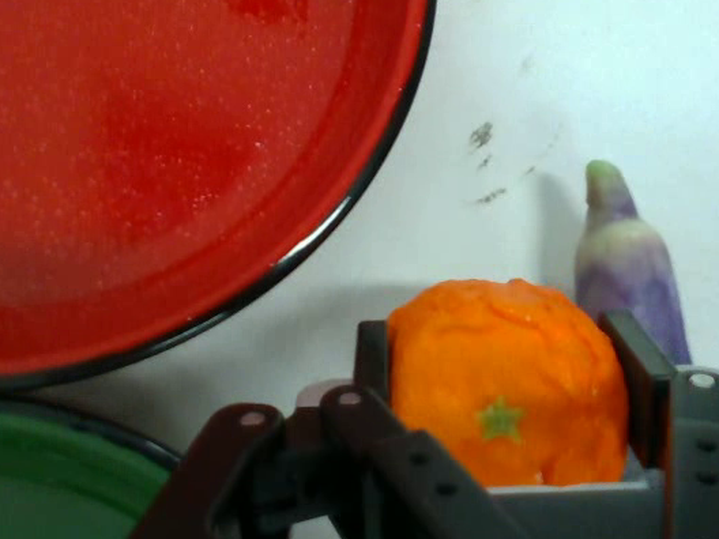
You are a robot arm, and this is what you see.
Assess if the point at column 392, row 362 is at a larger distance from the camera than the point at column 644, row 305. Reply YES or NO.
NO
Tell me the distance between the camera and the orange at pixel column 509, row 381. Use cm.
16.7 cm
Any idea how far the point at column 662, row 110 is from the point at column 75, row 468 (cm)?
20.5 cm
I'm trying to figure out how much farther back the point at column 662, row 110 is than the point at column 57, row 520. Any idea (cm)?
3.7 cm
